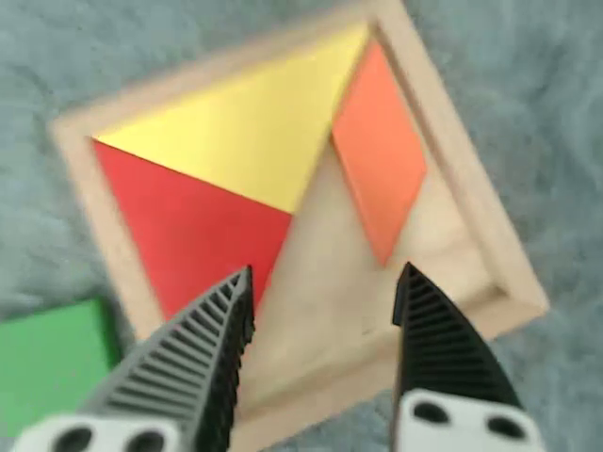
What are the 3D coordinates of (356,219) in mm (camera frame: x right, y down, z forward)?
(19, -2, 144)

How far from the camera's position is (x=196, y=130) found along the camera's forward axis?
0.140 m

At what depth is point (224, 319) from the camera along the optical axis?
0.329 feet

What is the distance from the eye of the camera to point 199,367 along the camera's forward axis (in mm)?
87

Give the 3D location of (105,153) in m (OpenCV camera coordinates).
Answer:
(-0.063, -0.024, 0.139)

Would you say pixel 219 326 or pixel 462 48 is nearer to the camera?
pixel 219 326

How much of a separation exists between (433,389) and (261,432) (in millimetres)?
78

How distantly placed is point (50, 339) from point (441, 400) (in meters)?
0.117

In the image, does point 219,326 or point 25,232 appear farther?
point 25,232

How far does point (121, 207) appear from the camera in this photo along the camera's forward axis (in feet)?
0.452

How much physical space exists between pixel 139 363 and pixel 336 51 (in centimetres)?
11.2

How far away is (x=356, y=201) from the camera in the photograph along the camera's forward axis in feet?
0.469

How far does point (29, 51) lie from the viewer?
15.1 cm

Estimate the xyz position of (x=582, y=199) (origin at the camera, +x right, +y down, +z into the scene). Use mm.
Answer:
(98, -10, 148)

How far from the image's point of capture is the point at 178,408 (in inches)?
3.05

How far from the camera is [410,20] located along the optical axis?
0.505ft

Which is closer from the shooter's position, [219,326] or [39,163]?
[219,326]

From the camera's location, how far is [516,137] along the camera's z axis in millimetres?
150

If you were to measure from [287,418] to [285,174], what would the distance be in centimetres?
7.9

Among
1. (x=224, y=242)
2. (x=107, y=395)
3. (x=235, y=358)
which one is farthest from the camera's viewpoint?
(x=224, y=242)

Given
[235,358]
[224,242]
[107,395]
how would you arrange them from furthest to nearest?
[224,242], [235,358], [107,395]

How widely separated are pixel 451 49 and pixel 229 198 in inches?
3.76

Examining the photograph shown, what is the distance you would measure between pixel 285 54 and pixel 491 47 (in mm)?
75
